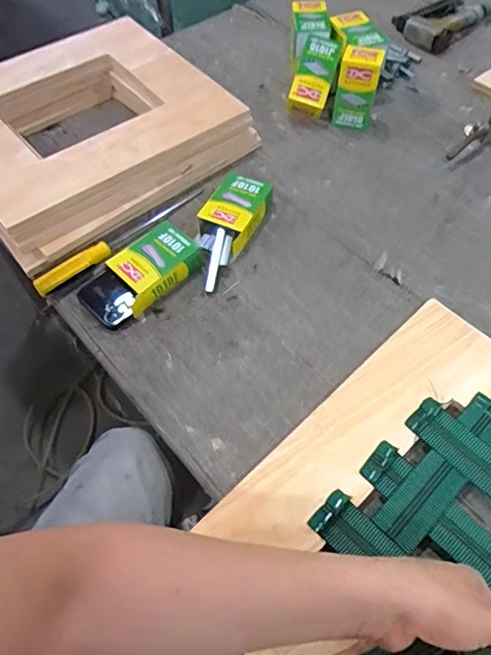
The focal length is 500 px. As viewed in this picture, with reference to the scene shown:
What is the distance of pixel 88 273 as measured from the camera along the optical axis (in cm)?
67.5

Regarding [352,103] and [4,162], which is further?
[352,103]

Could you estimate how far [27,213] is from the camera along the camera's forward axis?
2.138 ft

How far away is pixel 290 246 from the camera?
721 millimetres

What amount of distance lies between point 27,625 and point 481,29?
1.253m

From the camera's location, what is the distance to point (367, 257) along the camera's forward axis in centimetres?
70.2

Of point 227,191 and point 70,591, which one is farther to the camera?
point 227,191

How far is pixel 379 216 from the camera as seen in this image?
75.5cm

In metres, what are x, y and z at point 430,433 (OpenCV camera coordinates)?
(0.200, 0.114, 0.546)

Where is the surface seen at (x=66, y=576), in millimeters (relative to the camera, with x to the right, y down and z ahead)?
(-117, 163, 331)

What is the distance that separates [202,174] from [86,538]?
1.930 ft

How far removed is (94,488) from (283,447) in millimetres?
201

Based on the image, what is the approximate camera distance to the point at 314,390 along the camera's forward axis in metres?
0.586

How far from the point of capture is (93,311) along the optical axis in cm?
64.8

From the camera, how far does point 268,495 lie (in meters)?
0.513

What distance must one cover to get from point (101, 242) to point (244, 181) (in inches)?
9.11

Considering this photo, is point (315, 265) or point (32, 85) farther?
point (32, 85)

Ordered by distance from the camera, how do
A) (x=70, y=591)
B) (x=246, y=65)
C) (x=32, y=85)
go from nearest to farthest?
1. (x=70, y=591)
2. (x=32, y=85)
3. (x=246, y=65)

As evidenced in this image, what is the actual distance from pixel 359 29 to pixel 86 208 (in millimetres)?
585

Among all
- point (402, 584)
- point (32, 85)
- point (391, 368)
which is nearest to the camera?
point (402, 584)

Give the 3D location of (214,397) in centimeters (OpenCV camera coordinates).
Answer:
(-3.7, 8.2, 59.3)

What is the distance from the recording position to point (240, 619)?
14.01 inches

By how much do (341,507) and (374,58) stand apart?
681 millimetres
